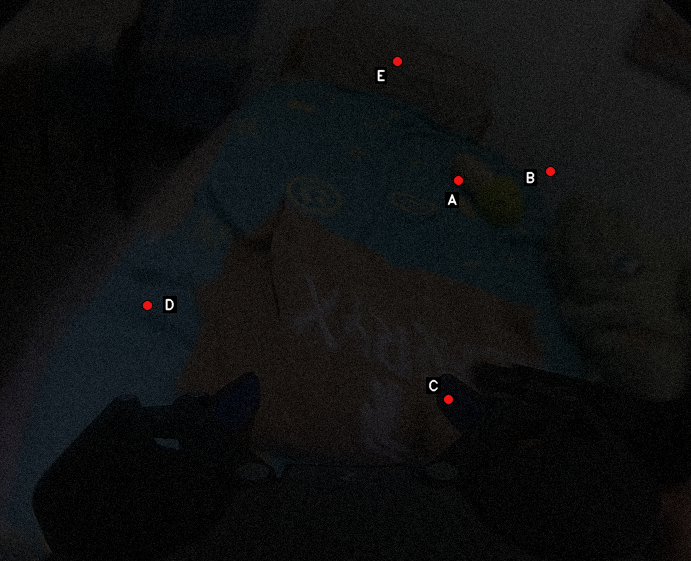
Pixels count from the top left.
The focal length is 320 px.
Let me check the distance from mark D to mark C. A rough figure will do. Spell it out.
twenty-three centimetres
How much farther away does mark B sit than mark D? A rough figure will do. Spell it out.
eighty-six centimetres
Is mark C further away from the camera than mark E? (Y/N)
N
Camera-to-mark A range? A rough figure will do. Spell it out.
sixty-seven centimetres
